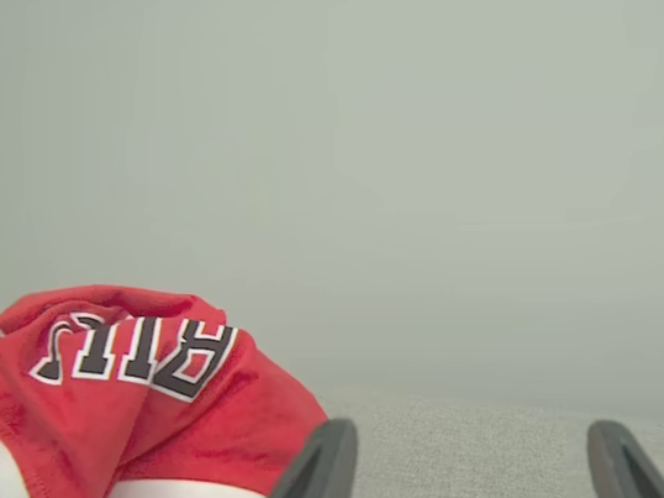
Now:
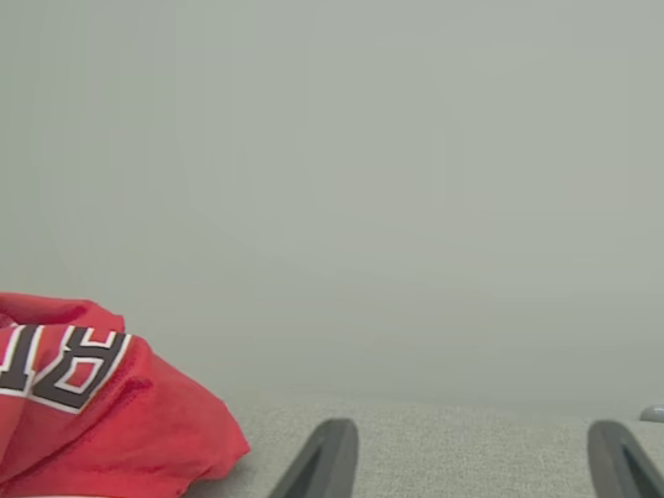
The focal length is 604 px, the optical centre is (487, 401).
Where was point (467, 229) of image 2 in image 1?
[535, 230]
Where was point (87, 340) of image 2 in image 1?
[199, 333]
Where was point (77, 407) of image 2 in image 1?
[190, 395]
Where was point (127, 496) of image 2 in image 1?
[233, 481]
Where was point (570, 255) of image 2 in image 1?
[638, 257]
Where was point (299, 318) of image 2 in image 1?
[367, 315]
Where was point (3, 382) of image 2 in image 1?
[129, 370]
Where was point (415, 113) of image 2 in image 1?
[488, 115]
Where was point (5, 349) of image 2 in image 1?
[130, 339]
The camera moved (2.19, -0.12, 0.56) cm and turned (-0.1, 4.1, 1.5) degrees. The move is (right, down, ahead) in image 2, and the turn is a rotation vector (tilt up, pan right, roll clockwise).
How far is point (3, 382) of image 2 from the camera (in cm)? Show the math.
Match in image 1: (129, 370)
Lens distortion: too large to triangulate
Depth by eye ≈ 21.3 cm
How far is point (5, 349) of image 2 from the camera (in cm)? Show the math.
Match in image 1: (130, 339)
Lens distortion: too large to triangulate
Depth by eye ≈ 22.1 cm
